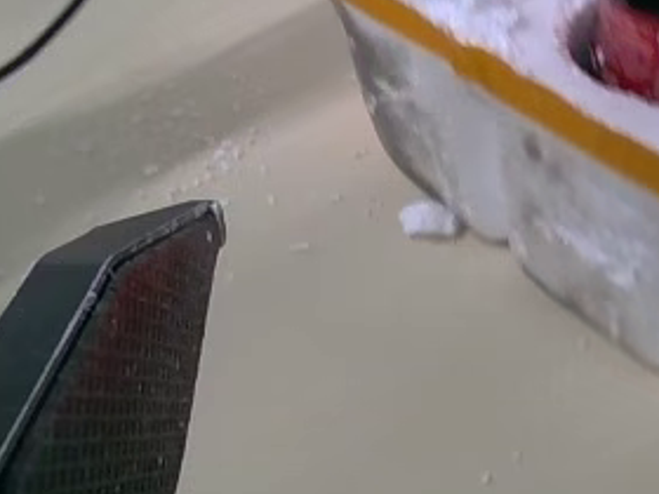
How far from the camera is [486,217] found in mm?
315

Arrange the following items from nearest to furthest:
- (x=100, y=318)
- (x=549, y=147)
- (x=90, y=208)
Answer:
(x=100, y=318), (x=549, y=147), (x=90, y=208)

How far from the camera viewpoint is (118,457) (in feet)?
0.246

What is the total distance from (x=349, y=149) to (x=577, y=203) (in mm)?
155

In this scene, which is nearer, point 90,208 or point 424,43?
point 424,43

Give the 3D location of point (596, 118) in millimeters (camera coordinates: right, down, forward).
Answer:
(66, -32, 223)

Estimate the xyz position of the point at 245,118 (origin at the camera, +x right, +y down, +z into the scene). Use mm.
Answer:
(-37, -59, 424)

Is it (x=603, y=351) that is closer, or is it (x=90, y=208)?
(x=603, y=351)

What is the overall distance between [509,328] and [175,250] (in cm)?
23.8

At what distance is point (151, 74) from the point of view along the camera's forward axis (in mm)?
464

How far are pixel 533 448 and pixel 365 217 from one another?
119 mm

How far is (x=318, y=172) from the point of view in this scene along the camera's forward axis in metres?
0.389

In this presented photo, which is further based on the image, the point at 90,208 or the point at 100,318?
the point at 90,208

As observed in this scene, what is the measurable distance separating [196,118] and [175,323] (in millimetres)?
351

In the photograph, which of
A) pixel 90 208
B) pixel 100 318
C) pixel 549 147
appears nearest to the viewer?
pixel 100 318

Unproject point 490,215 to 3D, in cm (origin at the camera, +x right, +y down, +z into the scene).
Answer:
(5.5, -1.1, 31.2)

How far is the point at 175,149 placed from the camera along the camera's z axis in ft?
1.374

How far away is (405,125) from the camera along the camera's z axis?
0.322 m

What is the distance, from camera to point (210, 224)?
10.1cm

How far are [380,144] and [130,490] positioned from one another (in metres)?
0.323

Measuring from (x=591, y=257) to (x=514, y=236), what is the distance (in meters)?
0.041

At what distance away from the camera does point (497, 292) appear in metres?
0.325

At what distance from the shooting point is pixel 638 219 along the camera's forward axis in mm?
236
